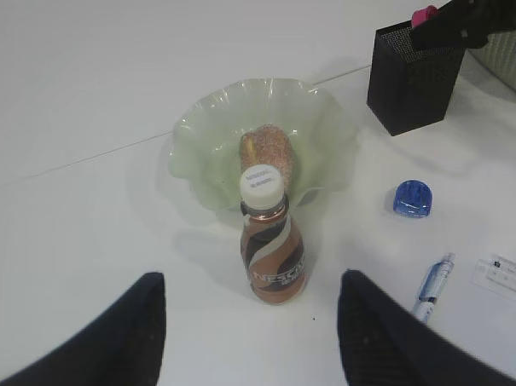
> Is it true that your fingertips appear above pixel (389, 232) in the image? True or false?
False.
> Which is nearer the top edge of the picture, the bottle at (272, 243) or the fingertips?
The bottle at (272, 243).
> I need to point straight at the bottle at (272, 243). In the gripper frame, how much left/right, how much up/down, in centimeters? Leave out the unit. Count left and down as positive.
[-1.9, 8.6]
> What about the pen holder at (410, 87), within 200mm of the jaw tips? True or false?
False.
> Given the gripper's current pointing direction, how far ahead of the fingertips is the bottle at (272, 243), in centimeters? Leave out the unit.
19.5
